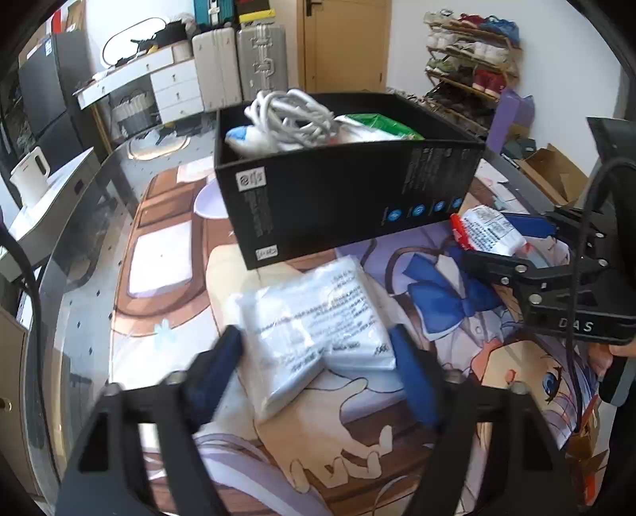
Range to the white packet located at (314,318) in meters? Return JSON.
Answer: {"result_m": 0.115}
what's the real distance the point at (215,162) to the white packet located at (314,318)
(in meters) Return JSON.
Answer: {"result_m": 0.086}
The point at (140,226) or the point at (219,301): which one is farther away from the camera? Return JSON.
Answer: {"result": "point at (140,226)"}
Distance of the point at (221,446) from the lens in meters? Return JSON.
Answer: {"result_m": 0.086}
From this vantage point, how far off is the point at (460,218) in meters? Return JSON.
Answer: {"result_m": 0.157}
